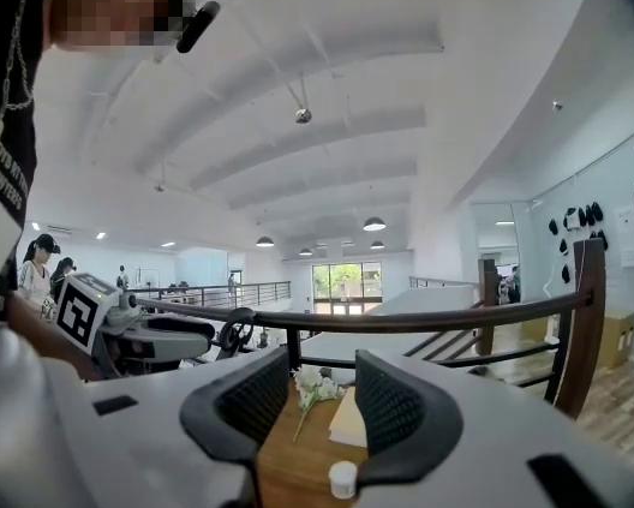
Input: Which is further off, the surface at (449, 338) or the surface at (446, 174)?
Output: surface at (446, 174)
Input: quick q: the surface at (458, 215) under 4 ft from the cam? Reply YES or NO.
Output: NO
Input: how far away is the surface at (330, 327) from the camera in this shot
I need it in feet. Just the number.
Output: 2.5
